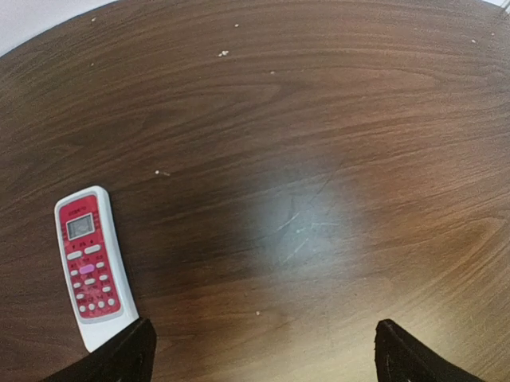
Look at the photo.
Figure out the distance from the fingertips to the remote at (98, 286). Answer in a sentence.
The separation between the fingertips and the remote at (98, 286) measures 0.148 m.

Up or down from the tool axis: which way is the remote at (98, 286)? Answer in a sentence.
In the gripper's own frame, pointing straight at the remote at (98, 286) requires the gripper to move down.

